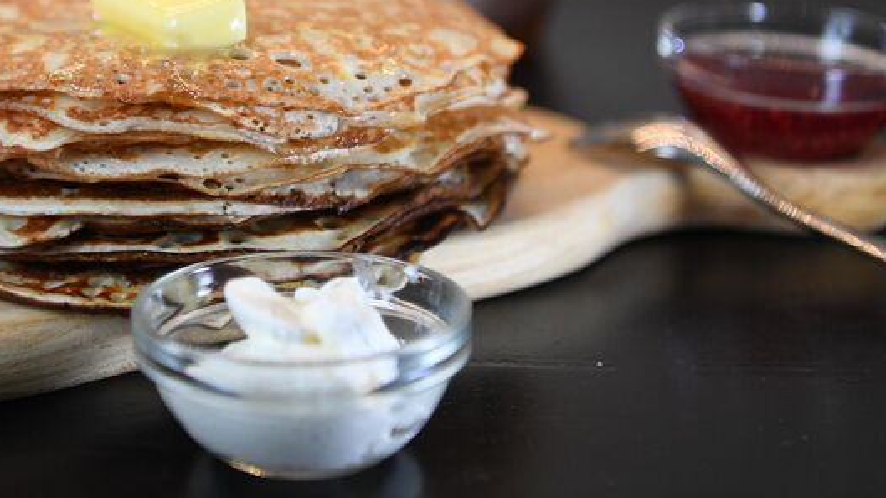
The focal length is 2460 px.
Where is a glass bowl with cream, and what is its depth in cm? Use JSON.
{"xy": [302, 356], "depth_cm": 56.6}
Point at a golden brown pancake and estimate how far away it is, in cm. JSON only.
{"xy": [166, 134], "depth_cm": 63.1}
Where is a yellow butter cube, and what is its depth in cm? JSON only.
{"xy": [168, 7], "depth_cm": 65.6}
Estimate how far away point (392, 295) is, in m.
0.61
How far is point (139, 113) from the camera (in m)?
0.63
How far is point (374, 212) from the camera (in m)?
0.67
